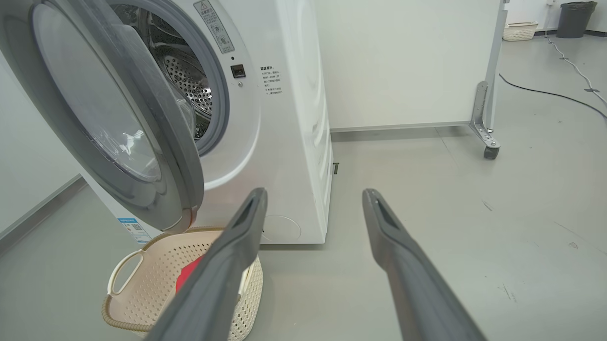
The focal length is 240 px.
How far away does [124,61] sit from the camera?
0.219 meters

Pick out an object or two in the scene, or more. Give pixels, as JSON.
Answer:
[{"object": "steel drum", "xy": [186, 84]}]

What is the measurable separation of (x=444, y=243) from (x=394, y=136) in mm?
586

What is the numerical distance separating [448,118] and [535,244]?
1.770 feet

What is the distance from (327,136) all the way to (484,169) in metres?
0.527

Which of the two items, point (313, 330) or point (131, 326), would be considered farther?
point (313, 330)

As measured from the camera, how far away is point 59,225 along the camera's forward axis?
35.96 inches

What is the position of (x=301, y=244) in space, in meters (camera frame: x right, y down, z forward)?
(-0.007, 0.199, 0.651)

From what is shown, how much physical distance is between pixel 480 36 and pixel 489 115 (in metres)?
0.307

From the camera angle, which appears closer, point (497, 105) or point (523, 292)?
point (523, 292)

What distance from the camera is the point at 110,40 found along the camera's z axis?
21.3 centimetres

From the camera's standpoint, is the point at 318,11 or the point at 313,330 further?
the point at 318,11

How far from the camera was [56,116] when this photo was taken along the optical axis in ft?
1.480

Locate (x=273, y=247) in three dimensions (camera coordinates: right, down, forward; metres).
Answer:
(-0.083, 0.207, 0.656)

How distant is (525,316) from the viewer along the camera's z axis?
0.424 metres

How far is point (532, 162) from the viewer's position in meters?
0.775

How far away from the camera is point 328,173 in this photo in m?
0.769

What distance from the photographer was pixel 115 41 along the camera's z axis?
214mm
